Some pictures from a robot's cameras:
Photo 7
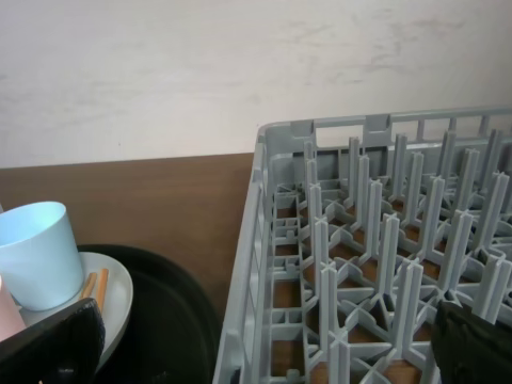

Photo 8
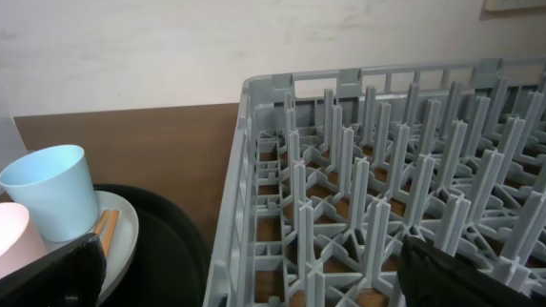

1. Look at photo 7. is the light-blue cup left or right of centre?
Left.
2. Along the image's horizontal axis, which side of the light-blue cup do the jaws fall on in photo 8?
Right.
